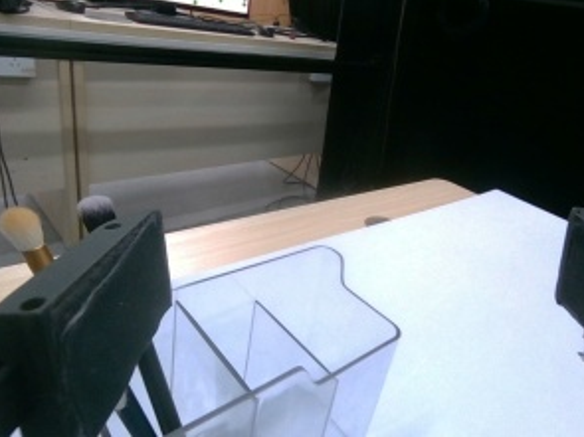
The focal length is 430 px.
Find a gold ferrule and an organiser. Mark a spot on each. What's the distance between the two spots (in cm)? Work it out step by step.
Gold ferrule: pixel (38, 256), depth ~ 13.8 cm
Organiser: pixel (284, 345), depth ~ 19.9 cm
Difference across the image ~ 8.9 cm
Depth difference = 19.9 - 13.8 = 6.1 cm
Distance = sqrt(difference across the image**2 + depth difference**2) = sqrt(8.9**2 + 6.1**2) = 10.8 cm
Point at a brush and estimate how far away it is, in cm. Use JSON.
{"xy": [18, 222], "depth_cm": 13.3}
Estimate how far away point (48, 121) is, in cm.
121.0
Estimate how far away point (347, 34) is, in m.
1.361
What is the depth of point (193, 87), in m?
1.498
